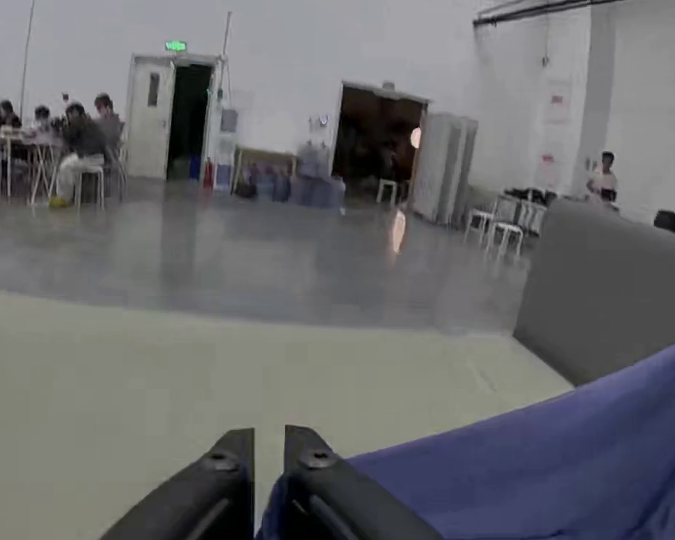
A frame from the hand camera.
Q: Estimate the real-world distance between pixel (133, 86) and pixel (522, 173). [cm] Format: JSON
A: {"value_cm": 761.5}
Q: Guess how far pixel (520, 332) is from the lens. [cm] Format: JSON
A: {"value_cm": 140.9}
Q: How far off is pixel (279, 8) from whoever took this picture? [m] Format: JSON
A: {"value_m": 5.886}
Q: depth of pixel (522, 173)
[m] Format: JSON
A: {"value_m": 8.038}
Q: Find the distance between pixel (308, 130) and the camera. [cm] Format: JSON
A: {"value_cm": 671.8}
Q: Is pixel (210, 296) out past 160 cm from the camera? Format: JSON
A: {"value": true}
